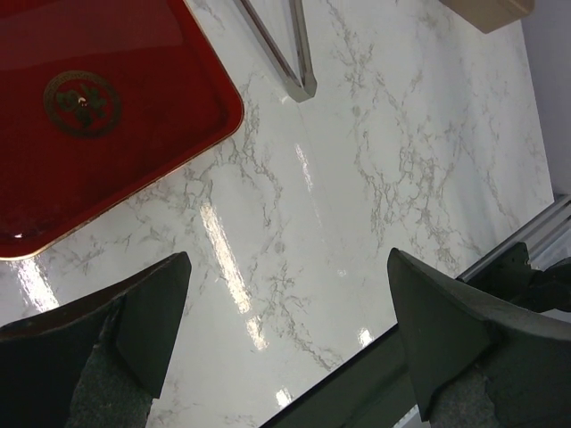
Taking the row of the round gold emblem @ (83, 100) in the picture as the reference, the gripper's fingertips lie below it.
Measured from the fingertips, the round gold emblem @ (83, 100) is 24 cm away.
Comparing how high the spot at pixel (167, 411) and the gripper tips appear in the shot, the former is lower.
